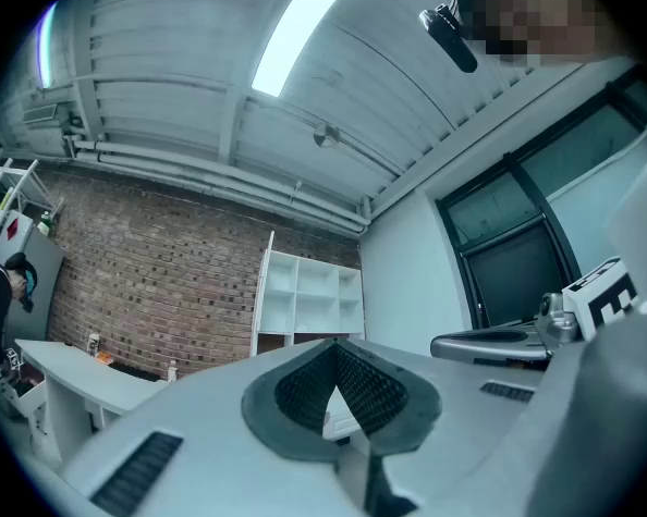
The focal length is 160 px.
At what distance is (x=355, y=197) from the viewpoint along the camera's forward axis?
6.805ft

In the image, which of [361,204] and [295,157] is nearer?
[295,157]

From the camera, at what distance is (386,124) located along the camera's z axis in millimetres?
1190

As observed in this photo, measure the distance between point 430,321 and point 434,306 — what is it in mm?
134

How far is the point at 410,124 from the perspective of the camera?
114.6 cm

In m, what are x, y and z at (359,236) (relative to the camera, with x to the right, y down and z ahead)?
(0.540, -0.326, 2.384)

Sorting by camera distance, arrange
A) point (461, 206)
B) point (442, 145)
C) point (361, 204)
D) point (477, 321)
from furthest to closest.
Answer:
point (361, 204)
point (461, 206)
point (442, 145)
point (477, 321)

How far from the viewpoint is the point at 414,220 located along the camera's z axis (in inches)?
61.81

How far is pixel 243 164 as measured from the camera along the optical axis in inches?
63.25

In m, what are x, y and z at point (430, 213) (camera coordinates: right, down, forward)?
(1.042, -0.440, 1.393)

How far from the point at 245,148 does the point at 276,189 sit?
598 mm

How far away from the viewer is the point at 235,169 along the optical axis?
1270 millimetres

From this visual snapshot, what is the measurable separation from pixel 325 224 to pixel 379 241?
713 mm

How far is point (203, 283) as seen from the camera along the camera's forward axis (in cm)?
123.5

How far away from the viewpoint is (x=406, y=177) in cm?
161.1

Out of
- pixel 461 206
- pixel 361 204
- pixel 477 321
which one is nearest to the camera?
pixel 477 321

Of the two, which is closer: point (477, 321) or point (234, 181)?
point (477, 321)

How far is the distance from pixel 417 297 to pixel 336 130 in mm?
1564

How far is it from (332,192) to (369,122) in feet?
3.097

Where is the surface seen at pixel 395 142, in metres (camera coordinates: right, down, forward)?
(0.701, -1.155, 1.333)

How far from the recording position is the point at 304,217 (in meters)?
1.863

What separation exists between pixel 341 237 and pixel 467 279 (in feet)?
5.133

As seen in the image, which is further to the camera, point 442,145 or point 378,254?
point 378,254
